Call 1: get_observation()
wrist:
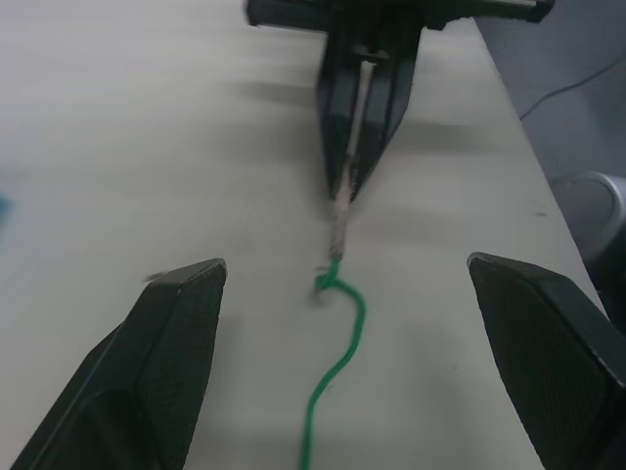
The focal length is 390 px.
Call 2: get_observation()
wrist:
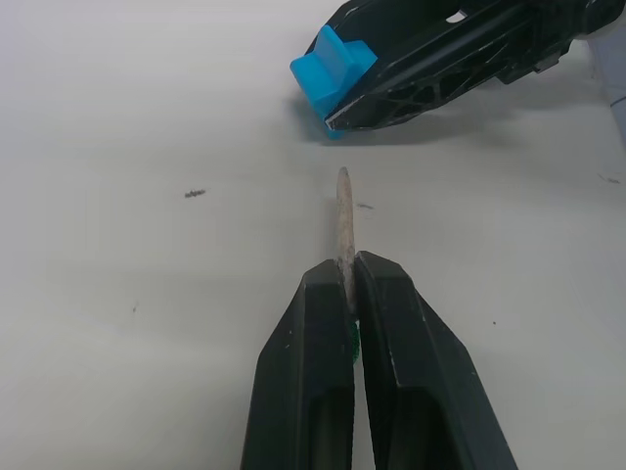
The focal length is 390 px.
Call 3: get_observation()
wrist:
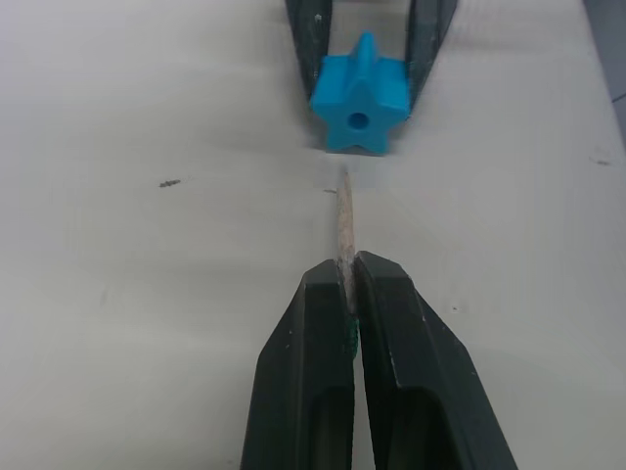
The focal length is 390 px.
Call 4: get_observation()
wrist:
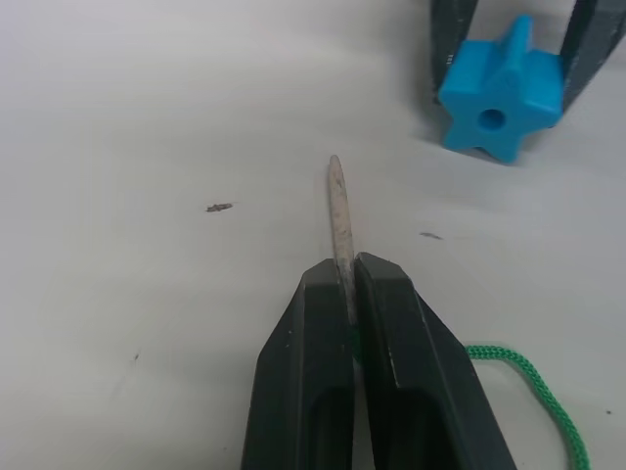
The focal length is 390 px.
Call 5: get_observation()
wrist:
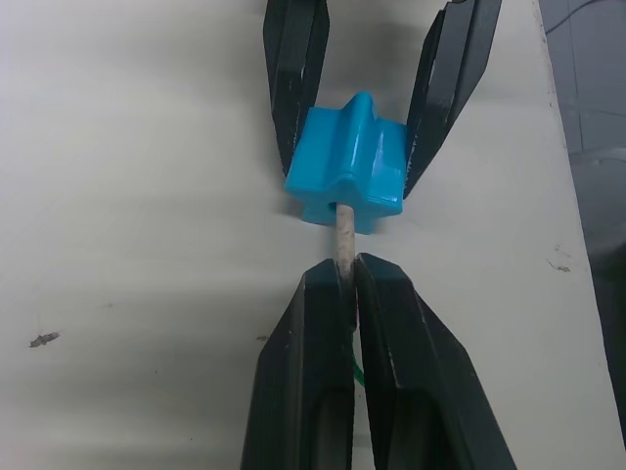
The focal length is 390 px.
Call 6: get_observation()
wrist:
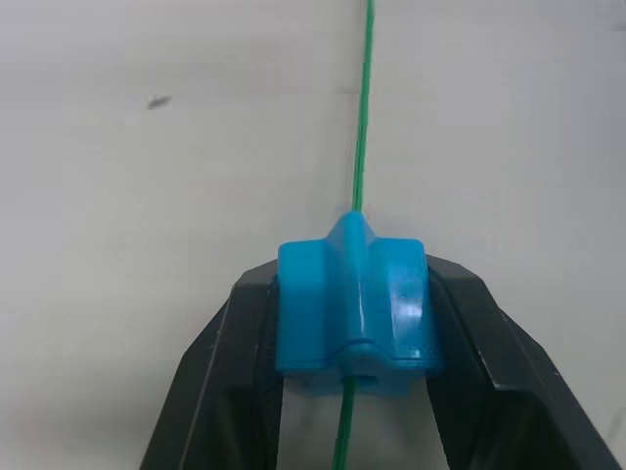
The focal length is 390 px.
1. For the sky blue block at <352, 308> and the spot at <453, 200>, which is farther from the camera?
spot at <453, 200>
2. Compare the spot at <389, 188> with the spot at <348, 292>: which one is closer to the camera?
spot at <348, 292>
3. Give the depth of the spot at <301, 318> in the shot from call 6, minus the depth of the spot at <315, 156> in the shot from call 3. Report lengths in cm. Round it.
-7
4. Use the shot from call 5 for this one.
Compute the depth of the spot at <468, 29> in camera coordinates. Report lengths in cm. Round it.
10
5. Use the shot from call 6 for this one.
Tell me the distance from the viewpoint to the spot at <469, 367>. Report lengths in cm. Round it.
6
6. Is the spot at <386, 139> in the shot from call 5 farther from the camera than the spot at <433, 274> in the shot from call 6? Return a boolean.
True
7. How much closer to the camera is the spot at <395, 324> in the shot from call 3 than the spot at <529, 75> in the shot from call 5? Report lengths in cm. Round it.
8
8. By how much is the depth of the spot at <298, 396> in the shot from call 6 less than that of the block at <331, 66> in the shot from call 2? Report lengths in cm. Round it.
5
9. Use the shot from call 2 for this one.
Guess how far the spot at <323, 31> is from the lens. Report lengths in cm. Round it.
14
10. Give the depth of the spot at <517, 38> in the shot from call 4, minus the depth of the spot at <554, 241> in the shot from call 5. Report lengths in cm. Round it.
-2
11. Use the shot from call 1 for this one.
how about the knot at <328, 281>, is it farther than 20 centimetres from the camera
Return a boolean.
False
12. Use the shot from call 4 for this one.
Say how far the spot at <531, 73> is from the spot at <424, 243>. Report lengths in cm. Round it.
6
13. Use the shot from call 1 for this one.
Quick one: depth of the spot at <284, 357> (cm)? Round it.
12
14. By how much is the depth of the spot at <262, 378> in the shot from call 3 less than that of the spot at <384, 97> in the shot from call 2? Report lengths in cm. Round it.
7
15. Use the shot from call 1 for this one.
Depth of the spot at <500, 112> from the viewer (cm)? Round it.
21
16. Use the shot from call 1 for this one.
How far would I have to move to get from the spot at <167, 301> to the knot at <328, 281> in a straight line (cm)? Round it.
8
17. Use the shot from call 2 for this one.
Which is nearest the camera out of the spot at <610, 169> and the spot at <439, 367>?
spot at <439, 367>
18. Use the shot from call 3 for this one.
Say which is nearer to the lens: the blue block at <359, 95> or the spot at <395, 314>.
spot at <395, 314>
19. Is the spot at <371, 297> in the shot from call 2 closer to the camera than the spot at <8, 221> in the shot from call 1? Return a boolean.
True
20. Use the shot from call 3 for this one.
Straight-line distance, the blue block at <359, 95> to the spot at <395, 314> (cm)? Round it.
8
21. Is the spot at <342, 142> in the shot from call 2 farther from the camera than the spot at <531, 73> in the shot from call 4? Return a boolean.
True
